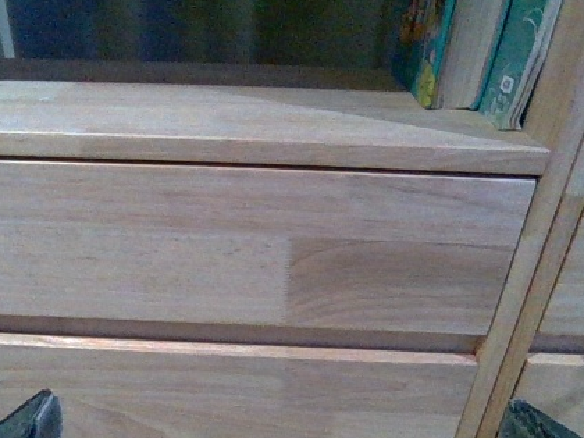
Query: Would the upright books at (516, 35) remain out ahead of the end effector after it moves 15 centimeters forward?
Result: Yes.
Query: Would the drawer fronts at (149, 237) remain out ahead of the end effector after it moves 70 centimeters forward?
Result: No.
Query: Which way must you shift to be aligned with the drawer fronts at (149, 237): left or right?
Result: Confirmed: left.
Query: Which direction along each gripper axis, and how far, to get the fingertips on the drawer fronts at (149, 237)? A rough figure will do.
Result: In the tool frame, the offset from the fingertips to the drawer fronts at (149, 237) is 7 centimeters to the left, 10 centimeters down and 30 centimeters forward.
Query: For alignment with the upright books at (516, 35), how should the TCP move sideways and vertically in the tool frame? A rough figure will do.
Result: Translate 20 centimeters to the right and 4 centimeters up.
